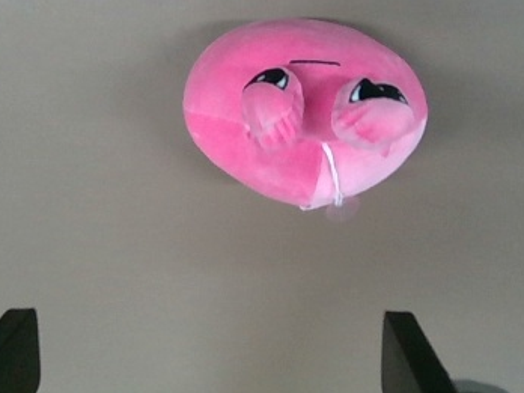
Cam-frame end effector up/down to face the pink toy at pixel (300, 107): Up
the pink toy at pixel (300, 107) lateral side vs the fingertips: Right
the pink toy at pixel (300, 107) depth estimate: 37.0cm
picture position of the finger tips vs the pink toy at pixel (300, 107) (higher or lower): Lower
